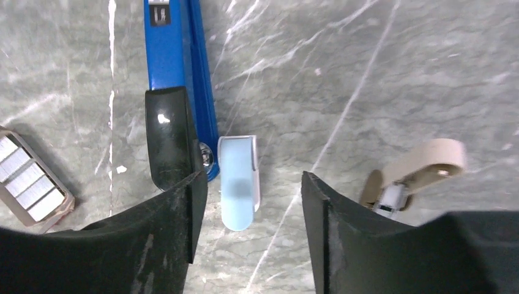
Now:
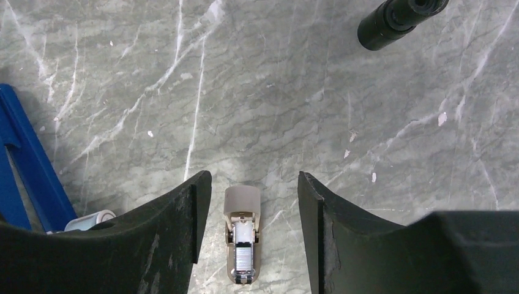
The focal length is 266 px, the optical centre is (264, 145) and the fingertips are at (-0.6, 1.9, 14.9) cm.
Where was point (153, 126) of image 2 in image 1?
[324, 65]
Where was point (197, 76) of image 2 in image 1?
[383, 26]
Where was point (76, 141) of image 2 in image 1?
[242, 59]
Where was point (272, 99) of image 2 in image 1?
[450, 69]
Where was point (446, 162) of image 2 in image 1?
out of view
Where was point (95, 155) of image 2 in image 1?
[255, 78]
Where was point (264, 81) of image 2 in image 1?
[449, 49]
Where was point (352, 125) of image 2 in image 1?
out of view
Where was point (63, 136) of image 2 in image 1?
[229, 52]
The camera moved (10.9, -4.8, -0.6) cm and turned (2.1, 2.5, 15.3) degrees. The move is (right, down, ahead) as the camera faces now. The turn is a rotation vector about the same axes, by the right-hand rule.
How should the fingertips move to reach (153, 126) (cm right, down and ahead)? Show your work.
In image 1: (324, 65)
Lens distortion: small
With the camera's turn undone = (324, 65) rotated by (-2.1, -2.5, -15.3) degrees = (290, 65)
Shift in x = 290 - 153 = 137 px
Pixels from centre = 290 - 264 = 26 px
Depth = (focal length · move right - pixels from centre · move ahead) / shift = (266 · 10.9 - 26 · (-0.6)) / 137 = (2899.4 - (-15.6)) / 137 = 2915 / 137 = 21.3 cm
Right of the camera = (x - centre x) · depth / focal length = (153 - 264) · 21.3 / 266 = -8.9 cm
Down from the camera = (y - centre y) · depth / focal length = (126 - 145) · 21.3 / 266 = -1.5 cm
Offset = (right, down, depth) - fingertips = (-8.9, -1.5, 21.3) - (-0.6, 1.9, 14.9) = (-8.3, -3.4, 6.4) cm
Between the fingers? no
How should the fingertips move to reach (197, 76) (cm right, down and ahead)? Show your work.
In image 1: (383, 26)
Lens distortion: small
With the camera's turn undone = (383, 26) rotated by (-2.1, -2.5, -15.3) degrees = (335, 15)
Shift in x = 335 - 197 = 138 px
Pixels from centre = 335 - 264 = 71 px
Depth = (focal length · move right - pixels from centre · move ahead) / shift = (266 · 10.9 - 71 · (-0.6)) / 138 = (2899.4 - (-42.6)) / 138 = 2942 / 138 = 21.3 cm
Right of the camera = (x - centre x) · depth / focal length = (197 - 264) · 21.3 / 266 = -5.4 cm
Down from the camera = (y - centre y) · depth / focal length = (76 - 145) · 21.3 / 266 = -5.5 cm
Offset = (right, down, depth) - fingertips = (-5.4, -5.5, 21.3) - (-0.6, 1.9, 14.9) = (-4.8, -7.4, 6.4) cm
Between the fingers? no
